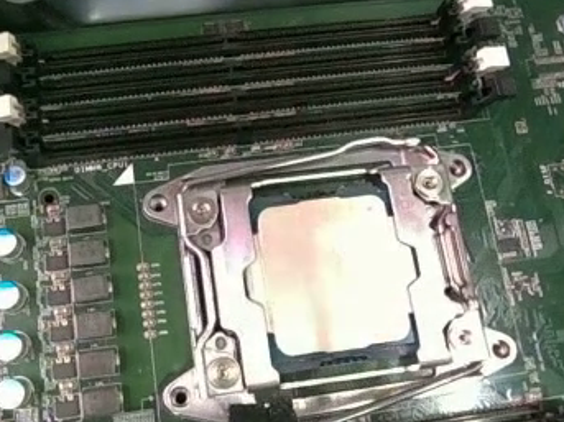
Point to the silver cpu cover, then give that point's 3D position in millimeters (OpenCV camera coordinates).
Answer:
[214,271], at (-19, 17, 187)

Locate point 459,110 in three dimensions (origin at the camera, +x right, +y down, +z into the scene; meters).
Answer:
(0.056, -0.032, 0.211)

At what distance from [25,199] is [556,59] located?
0.179 metres

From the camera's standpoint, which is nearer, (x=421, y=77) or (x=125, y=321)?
(x=125, y=321)

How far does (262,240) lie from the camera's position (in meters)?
0.189

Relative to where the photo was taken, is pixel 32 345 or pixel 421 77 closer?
pixel 32 345

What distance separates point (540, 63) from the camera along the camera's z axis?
0.738ft

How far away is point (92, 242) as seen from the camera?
0.183m

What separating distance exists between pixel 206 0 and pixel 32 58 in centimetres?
5.9

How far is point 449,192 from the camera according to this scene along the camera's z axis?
0.203 metres

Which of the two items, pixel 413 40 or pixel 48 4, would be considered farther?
pixel 413 40

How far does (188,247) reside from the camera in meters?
0.189

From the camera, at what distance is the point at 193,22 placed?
0.690ft

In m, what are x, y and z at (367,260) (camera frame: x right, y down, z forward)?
(0.024, 0.014, 0.191)

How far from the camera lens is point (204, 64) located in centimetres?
20.4

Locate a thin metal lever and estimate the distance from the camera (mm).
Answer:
[379, 403], 188 mm

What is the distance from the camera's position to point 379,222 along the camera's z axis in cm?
19.5

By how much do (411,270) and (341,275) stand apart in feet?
0.070

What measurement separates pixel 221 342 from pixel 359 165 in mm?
68
